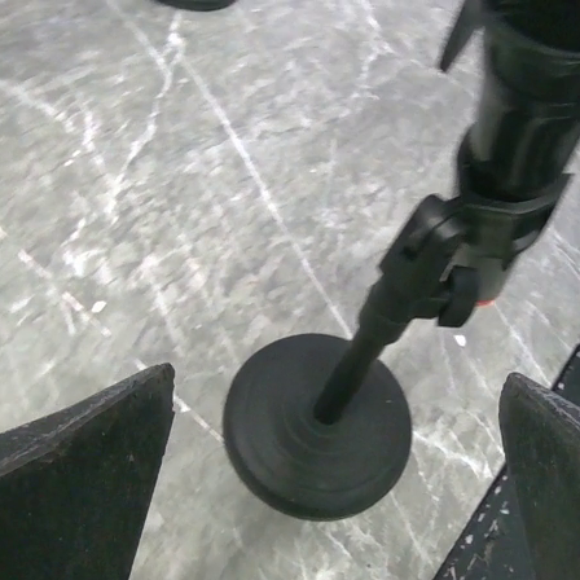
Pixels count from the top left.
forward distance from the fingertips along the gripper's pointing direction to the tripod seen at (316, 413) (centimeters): 7.8
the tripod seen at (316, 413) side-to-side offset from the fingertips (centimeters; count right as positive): -1.9
